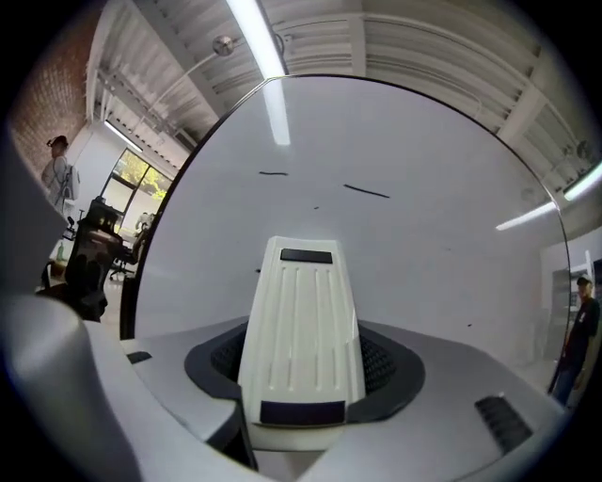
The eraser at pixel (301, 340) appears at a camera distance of 6.3 centimeters.
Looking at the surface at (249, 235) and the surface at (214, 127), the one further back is the surface at (214, 127).
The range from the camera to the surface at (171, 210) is 16.0 centimeters.
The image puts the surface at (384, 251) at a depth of 10.2 centimeters.
